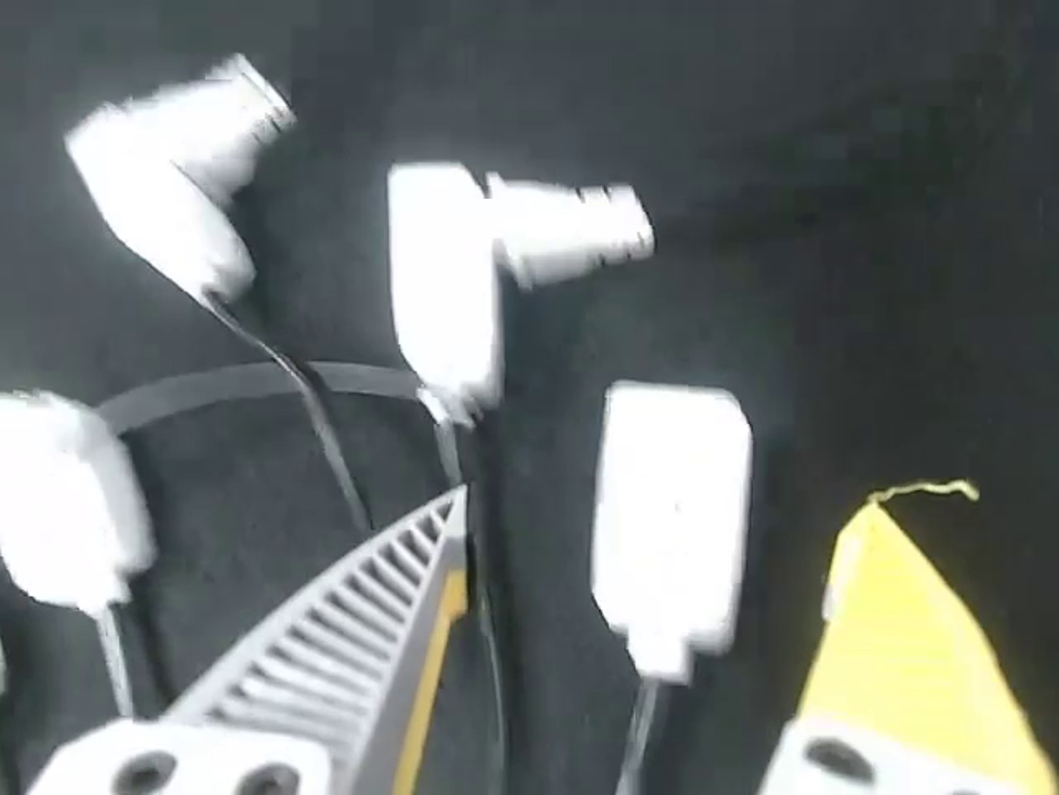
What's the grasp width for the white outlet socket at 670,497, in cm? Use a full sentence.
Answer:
The true width of the white outlet socket at 670,497 is 3.4 cm.
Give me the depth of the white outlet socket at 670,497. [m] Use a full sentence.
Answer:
The distance from the camera to the white outlet socket at 670,497 is 0.167 m.
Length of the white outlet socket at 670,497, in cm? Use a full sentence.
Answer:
Tip to tip, the white outlet socket at 670,497 measures about 6.7 cm.
